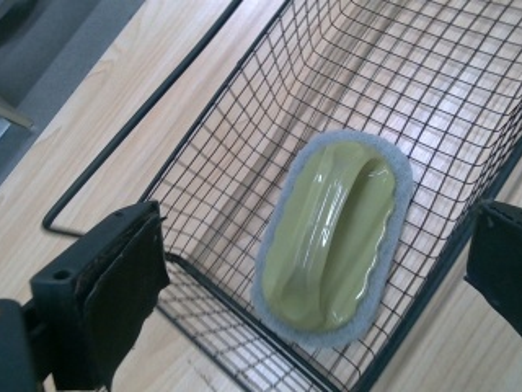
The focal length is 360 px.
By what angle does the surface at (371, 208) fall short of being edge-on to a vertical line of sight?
66 deg
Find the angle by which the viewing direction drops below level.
64 deg
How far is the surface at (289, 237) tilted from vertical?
64 deg
